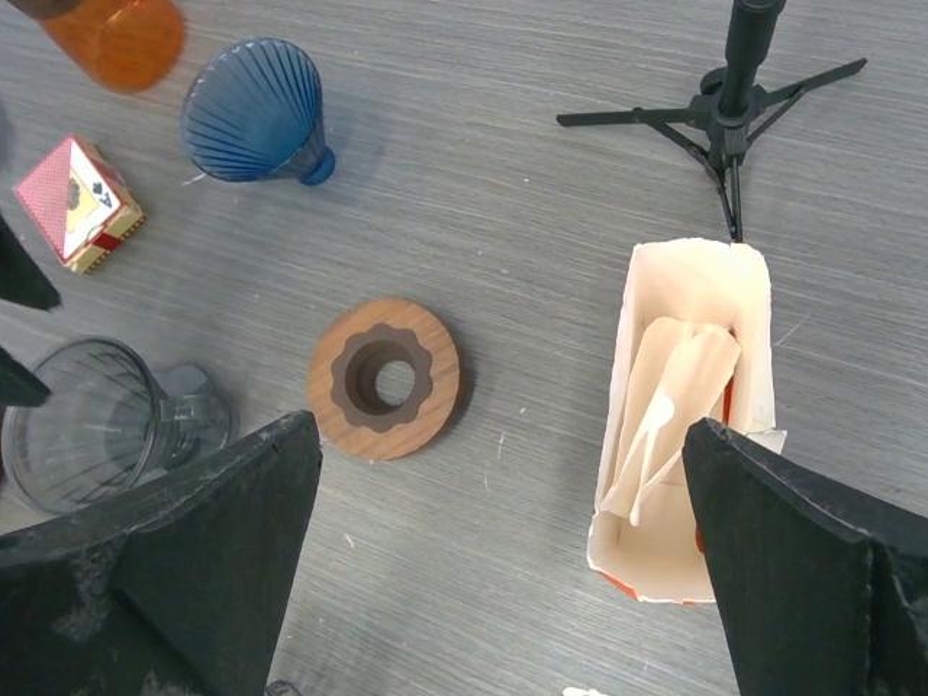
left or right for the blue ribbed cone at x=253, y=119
To bring the tool in line with the blue ribbed cone at x=253, y=119, nudge it left.
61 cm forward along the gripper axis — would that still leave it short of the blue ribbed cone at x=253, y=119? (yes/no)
no
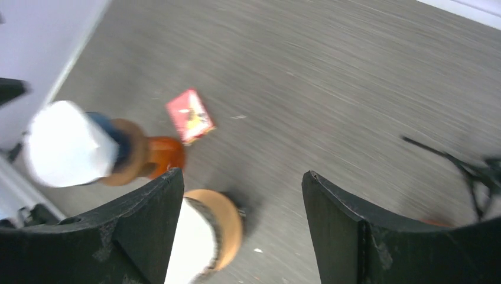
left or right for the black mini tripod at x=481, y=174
To bring the tool in line with the black mini tripod at x=481, y=174, nudge it right.
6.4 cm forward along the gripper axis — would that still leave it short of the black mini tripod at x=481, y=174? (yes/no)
yes
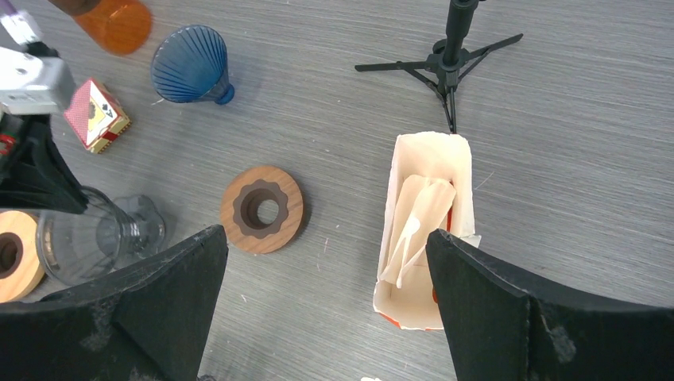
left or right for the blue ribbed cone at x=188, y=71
To bring the tool in line with the blue ribbed cone at x=188, y=71, nudge it left.
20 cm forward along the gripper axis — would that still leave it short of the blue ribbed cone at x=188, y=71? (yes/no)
yes
